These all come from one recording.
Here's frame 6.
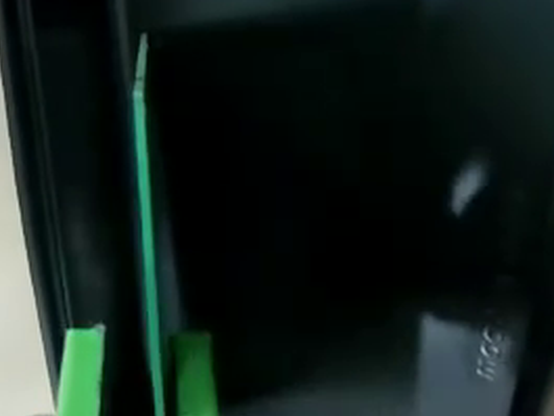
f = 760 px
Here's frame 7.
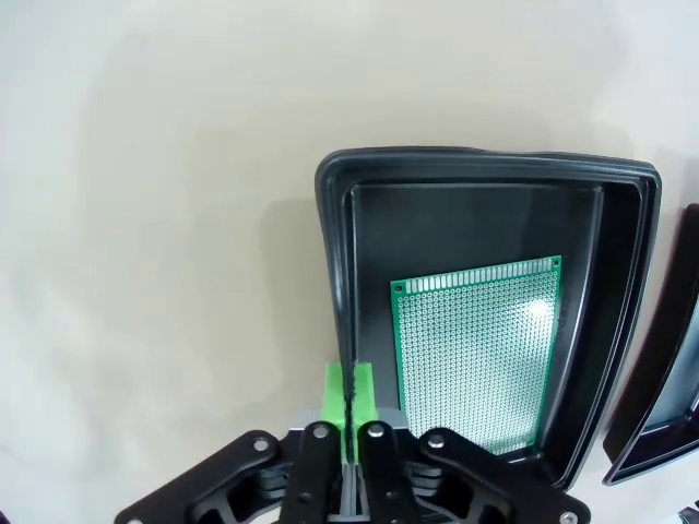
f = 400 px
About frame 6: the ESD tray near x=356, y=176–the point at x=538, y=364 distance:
2.3 inches.
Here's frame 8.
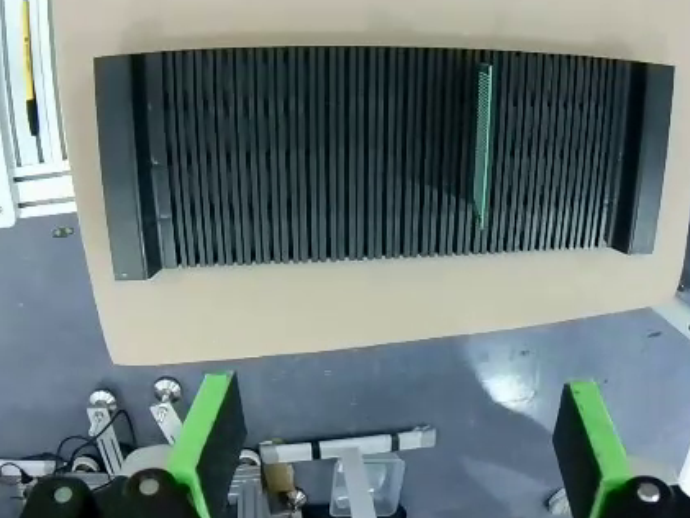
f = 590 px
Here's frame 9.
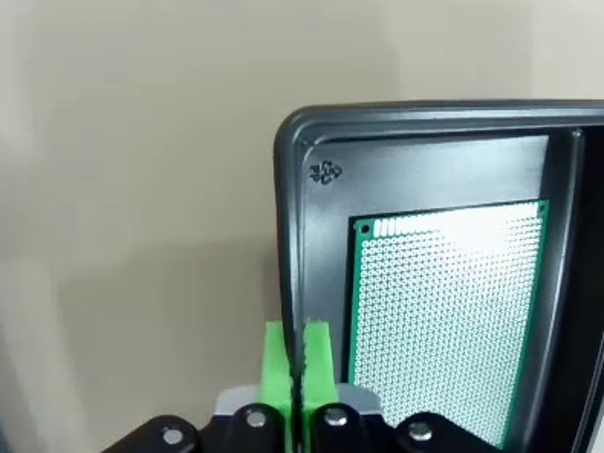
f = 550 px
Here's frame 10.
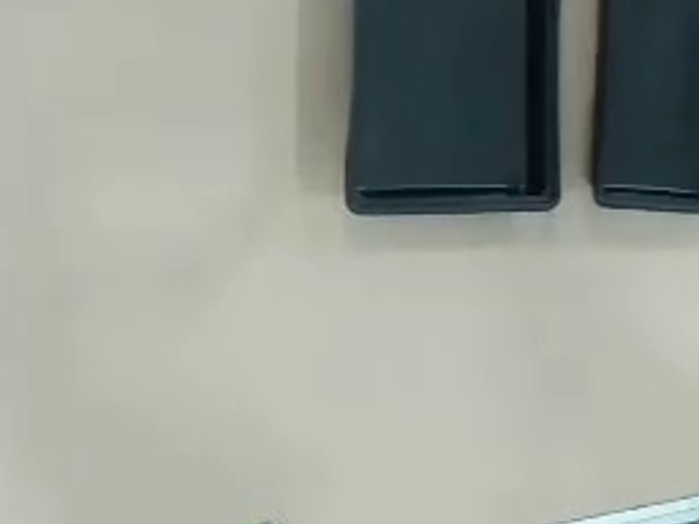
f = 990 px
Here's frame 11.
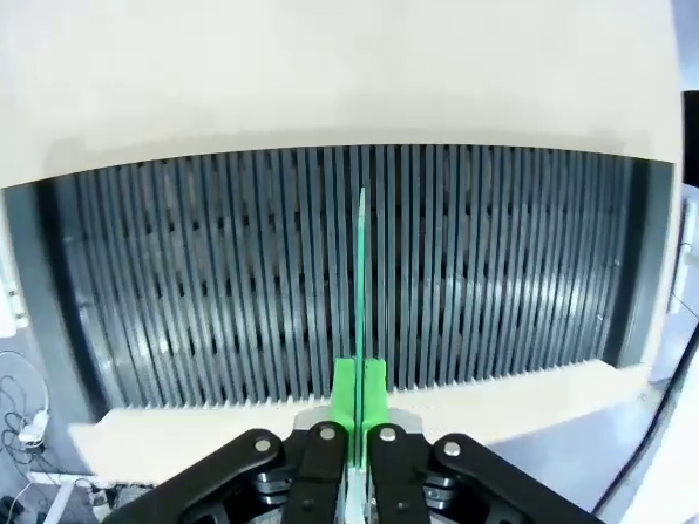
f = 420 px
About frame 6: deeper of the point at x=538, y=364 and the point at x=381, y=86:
The point at x=381, y=86.
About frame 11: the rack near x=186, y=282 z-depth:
10.2 inches.
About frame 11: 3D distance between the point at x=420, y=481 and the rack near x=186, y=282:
8.3 inches.
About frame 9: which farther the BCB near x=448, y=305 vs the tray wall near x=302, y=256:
The BCB.
